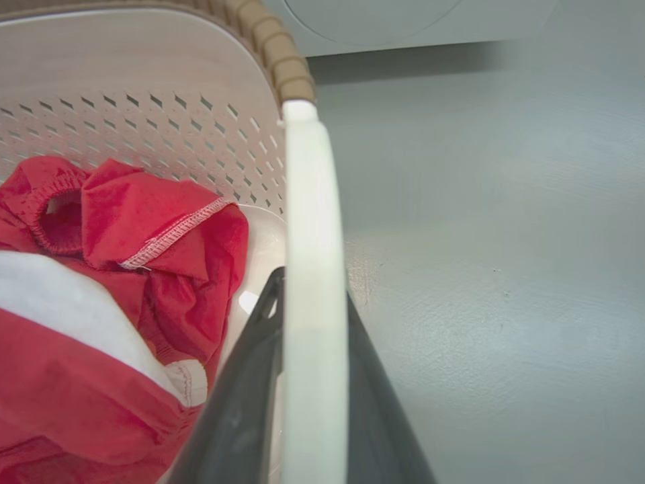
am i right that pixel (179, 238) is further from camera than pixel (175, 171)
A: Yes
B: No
B
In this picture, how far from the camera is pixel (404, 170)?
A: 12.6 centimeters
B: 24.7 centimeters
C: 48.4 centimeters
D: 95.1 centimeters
B
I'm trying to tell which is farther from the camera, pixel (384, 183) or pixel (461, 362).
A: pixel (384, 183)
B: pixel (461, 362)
A
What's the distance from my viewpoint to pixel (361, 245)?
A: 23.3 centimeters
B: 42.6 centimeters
A
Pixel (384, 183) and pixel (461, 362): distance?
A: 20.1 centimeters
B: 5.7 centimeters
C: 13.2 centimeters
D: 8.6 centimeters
C
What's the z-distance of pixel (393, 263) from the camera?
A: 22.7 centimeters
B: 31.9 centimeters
A
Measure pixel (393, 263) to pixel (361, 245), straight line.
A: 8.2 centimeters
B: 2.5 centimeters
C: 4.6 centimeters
B
